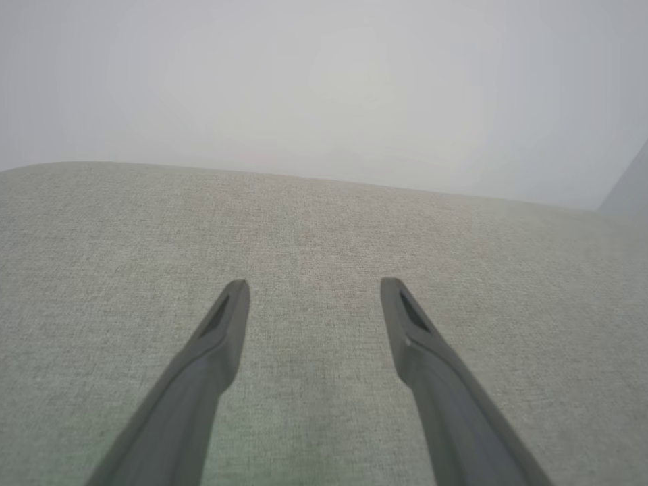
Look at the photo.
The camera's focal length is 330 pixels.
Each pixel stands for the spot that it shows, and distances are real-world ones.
point-to-point distance the spot at (546, 324)–the spot at (92, 225):
0.32 metres.
3D dist the spot at (258, 231) to the spot at (553, 96):
0.56 metres.
estimated depth of the spot at (163, 314):
0.18 metres.
foreground pick, the spot at (546, 324) vs the spot at (92, 225):
The spot at (546, 324).
3D distance between the spot at (310, 235) and the spot at (163, 314):
0.11 metres.
more distant of the spot at (310, 235) / the spot at (106, 143):
The spot at (106, 143).
more distant of the spot at (553, 96) / the spot at (258, 231):
The spot at (553, 96).
